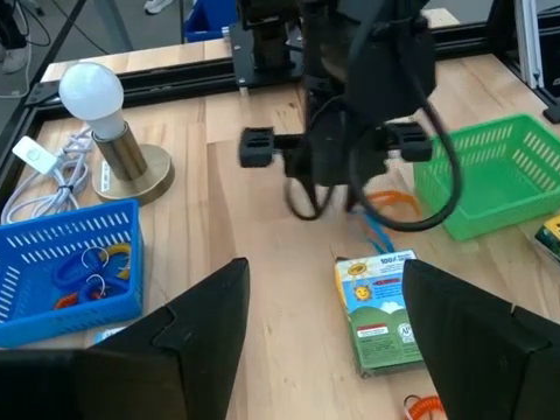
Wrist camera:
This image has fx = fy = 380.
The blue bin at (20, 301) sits 15.3 in from the gripper's fingertips.
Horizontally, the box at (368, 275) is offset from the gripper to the right.
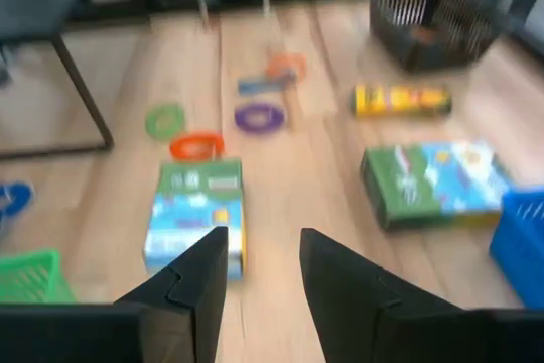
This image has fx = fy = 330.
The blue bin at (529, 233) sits 7.2 in from the gripper's fingertips.
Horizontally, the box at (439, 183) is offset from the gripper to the right.
